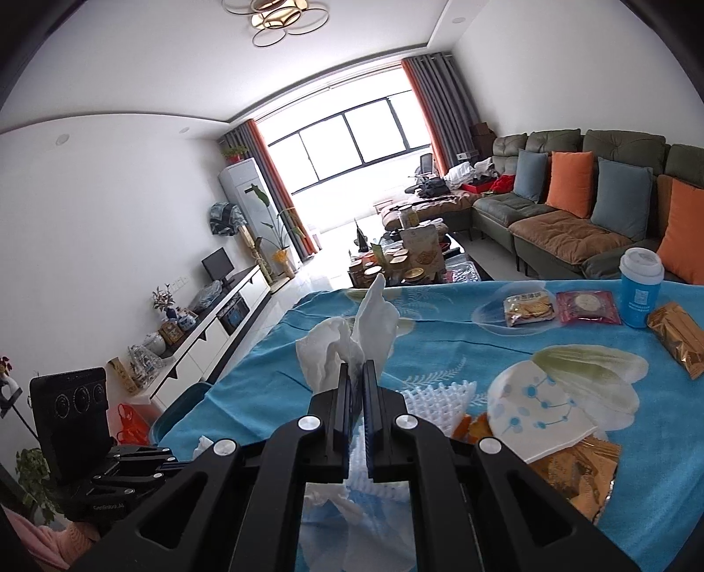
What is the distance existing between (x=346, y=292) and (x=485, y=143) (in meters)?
3.306

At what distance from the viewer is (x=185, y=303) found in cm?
216.7

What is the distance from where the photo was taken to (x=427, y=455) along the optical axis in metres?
0.063

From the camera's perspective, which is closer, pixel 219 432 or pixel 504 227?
pixel 219 432

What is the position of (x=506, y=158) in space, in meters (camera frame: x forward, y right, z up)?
(2.050, 1.482, 1.429)

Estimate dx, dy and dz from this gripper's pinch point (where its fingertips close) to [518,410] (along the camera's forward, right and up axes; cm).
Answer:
(1.1, 10.4, -3.1)

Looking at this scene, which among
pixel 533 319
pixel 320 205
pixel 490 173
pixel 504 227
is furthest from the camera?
pixel 320 205

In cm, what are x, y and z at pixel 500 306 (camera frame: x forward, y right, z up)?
(30.9, 18.7, -0.1)

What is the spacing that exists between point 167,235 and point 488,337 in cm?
277.3

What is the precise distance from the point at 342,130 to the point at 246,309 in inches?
142.02

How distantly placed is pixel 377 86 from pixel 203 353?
15.039ft

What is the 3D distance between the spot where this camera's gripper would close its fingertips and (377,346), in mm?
20

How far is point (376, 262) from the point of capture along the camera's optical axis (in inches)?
51.44

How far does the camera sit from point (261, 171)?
10.829 ft

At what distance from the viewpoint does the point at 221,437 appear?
0.918 ft

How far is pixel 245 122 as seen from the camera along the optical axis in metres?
2.984

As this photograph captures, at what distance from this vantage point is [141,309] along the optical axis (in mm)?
1669

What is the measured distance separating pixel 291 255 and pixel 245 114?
2.149 meters

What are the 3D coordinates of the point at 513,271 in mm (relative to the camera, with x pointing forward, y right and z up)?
(1637, 1103, 235)

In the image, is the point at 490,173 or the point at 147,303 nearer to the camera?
the point at 147,303

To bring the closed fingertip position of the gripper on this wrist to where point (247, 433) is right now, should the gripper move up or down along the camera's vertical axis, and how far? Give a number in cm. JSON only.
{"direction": "down", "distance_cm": 11.4}

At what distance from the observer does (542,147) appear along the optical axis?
4.707 ft

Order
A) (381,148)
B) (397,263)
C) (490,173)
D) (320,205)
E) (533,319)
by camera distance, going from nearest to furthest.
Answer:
1. (533,319)
2. (397,263)
3. (490,173)
4. (381,148)
5. (320,205)

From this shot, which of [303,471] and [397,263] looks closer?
[303,471]

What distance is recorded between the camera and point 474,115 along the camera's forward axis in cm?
270.9

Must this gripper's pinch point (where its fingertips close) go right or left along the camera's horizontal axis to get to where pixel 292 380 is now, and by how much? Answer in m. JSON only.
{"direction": "left", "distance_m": 0.082}

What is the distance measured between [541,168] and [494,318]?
1.899 metres
